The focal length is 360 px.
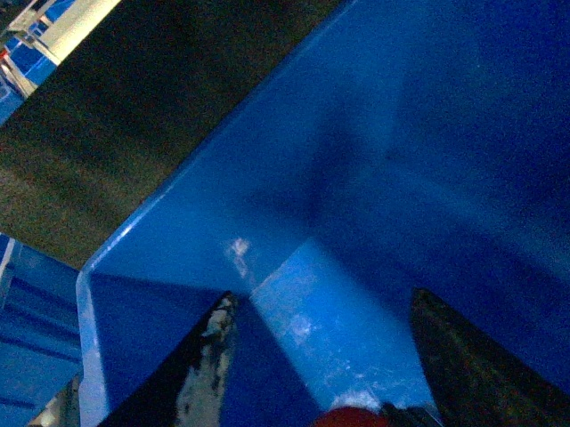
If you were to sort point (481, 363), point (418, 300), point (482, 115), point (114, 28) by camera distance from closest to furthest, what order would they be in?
point (481, 363) < point (418, 300) < point (114, 28) < point (482, 115)

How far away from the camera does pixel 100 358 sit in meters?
0.225

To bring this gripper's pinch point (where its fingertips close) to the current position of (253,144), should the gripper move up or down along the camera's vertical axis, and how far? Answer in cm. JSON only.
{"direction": "up", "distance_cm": 8.8}

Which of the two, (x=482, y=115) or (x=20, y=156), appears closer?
(x=20, y=156)

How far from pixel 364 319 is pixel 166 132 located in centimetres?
23.7

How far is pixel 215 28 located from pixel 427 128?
0.729 ft

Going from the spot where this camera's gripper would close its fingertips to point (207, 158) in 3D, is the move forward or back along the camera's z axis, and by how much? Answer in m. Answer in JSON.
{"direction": "forward", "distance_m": 0.194}

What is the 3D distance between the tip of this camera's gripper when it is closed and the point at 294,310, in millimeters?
274

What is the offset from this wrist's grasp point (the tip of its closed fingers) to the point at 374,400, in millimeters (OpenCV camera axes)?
(58, 123, 185)

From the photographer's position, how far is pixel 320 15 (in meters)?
0.300

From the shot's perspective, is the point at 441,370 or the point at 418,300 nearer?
the point at 441,370

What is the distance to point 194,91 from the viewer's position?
29.0 cm

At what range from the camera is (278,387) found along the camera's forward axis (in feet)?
1.068

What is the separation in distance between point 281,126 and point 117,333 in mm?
208

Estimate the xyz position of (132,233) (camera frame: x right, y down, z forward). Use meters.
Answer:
(-0.129, 0.011, 0.290)

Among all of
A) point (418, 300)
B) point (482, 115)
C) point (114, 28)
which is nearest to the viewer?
point (418, 300)

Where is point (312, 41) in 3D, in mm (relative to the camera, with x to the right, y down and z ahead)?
(16, -141, 282)

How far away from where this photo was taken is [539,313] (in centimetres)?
26.4

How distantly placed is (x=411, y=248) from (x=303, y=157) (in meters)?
0.136

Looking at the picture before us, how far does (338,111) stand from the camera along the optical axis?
334 mm

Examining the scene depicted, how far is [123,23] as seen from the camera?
25.2 cm

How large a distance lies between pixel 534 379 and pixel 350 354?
26.4 centimetres

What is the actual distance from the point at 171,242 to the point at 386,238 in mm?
206

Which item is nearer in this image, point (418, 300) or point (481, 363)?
point (481, 363)

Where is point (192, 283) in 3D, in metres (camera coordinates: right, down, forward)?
(-0.096, 0.062, 0.349)

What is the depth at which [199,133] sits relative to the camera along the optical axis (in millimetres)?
304

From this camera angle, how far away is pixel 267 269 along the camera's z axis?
1.295 feet
